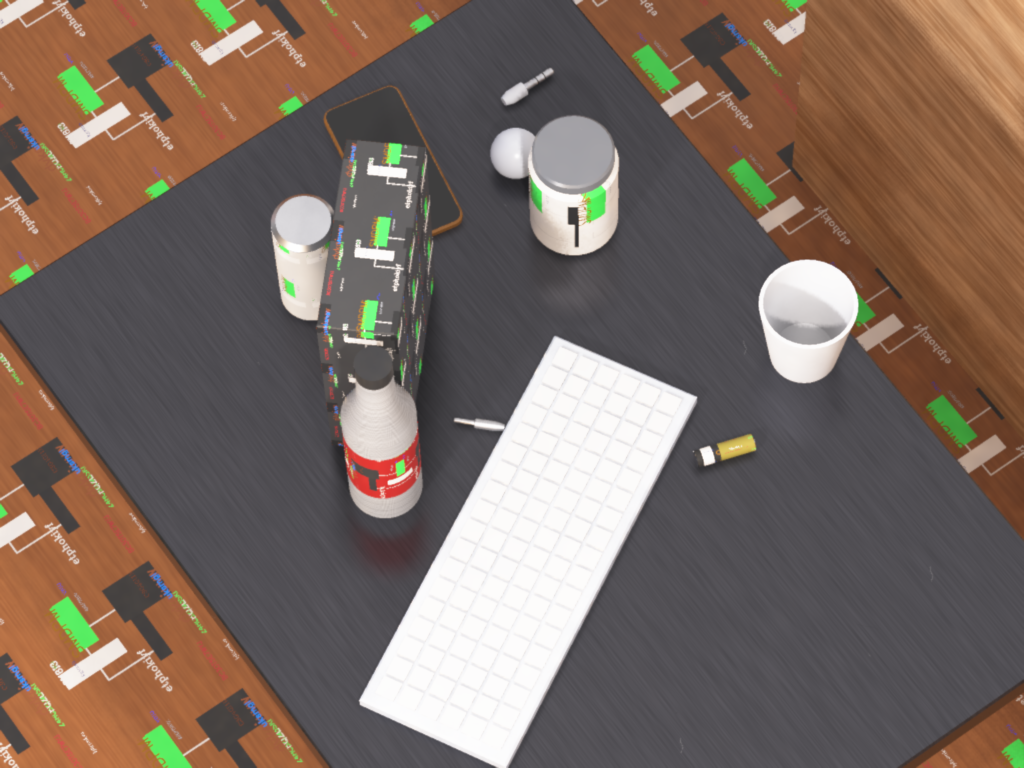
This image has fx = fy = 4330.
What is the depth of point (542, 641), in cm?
346.7
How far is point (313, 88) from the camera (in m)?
4.571
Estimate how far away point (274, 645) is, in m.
3.487
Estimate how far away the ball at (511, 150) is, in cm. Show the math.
Physical span ≈ 4.1 cm
Edges: (507, 176), (515, 128)
Span in pixels = √((515 - 507)² + (176 - 128)²) = 49 px
Distance from the camera = focal length × physical span / span in pixels = 4330 × 4.1 / 49 = 362.3 cm
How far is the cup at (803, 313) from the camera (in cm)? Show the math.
Physical span ≈ 9.9 cm
Edges: (778, 371), (826, 264)
Span in pixels = √((826 - 778)² + (371 - 264)²) = 117 px
Distance from the camera = focal length × physical span / span in pixels = 4330 × 9.9 / 117 = 366.4 cm
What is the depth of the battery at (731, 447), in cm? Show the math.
Physical span ≈ 5.2 cm
Edges: (694, 459), (754, 441)
Span in pixels = √((754 - 694)² + (459 - 441)²) = 63 px
Distance from the camera = focal length × physical span / span in pixels = 4330 × 5.2 / 63 = 357.4 cm
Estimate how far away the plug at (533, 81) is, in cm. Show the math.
Physical span ≈ 5.3 cm
Edges: (503, 102), (552, 69)
Span in pixels = √((552 - 503)² + (102 - 69)²) = 59 px
Distance from the camera = focal length × physical span / span in pixels = 4330 × 5.3 / 59 = 389.0 cm
